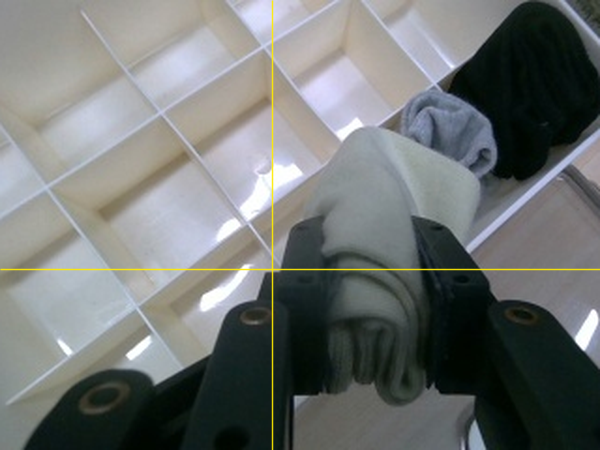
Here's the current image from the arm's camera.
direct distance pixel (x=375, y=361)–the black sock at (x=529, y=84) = 5.8 inches
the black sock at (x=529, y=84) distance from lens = 6.6 inches
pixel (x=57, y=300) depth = 8.4 inches
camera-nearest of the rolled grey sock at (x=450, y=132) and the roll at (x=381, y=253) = The roll
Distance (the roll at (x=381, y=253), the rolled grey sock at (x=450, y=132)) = 4.5 inches
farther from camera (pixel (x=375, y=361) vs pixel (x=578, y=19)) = Pixel (x=578, y=19)
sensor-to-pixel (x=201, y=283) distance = 8.6 inches
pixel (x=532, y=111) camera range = 6.5 inches
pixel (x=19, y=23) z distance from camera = 7.1 inches
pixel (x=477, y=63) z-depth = 7.5 inches
